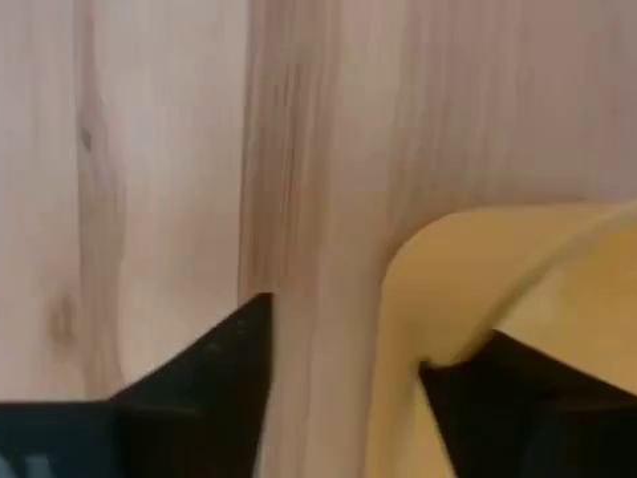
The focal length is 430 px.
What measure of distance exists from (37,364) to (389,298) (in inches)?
4.41

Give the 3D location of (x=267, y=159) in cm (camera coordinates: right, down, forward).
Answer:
(-1.6, -2.4, 13.1)

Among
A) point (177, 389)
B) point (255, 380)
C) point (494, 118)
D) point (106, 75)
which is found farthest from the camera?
point (494, 118)

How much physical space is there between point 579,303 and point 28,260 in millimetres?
183

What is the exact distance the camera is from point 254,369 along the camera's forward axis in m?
0.080

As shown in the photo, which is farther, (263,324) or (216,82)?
(216,82)

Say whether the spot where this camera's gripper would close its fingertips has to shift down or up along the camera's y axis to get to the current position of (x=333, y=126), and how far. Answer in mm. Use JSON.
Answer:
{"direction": "up", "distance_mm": 54}

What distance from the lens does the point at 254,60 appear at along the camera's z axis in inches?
4.92

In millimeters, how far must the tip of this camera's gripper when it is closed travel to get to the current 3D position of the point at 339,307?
33

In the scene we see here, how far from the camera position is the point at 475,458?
0.249ft

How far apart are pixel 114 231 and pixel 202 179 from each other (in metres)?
0.031

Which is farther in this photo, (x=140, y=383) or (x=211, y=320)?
(x=211, y=320)

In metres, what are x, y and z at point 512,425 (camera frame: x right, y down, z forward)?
(0.029, 0.028, 0.064)

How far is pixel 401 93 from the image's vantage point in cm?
13.3

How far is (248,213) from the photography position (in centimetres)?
13.2

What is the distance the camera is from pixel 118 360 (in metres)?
0.134

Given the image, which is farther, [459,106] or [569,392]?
[459,106]

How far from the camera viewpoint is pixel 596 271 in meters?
0.153

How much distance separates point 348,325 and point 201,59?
9.4 centimetres

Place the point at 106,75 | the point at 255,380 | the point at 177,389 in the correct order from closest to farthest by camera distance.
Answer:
the point at 177,389 → the point at 255,380 → the point at 106,75

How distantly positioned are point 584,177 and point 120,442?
161 millimetres

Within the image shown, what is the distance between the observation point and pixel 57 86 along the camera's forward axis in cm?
11.8

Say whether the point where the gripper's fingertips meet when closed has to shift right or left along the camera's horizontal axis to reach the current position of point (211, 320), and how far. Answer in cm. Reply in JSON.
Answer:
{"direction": "left", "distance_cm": 4.1}

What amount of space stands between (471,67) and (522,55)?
1.7cm

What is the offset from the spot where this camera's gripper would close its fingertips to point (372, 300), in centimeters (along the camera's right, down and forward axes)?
(1.1, 0.0, 3.4)

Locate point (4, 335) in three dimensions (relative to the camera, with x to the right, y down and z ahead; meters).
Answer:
(-0.097, 0.030, 0.127)

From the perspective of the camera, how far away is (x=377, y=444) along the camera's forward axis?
14.7cm
